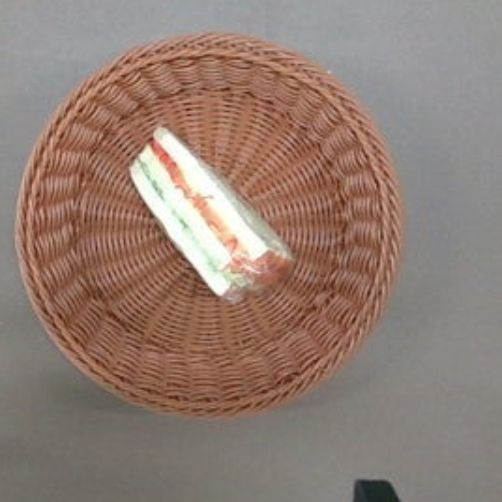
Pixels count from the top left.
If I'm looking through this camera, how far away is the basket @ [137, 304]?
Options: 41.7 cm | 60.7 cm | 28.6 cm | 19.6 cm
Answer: 60.7 cm
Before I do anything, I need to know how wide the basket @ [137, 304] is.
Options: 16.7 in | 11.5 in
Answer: 11.5 in
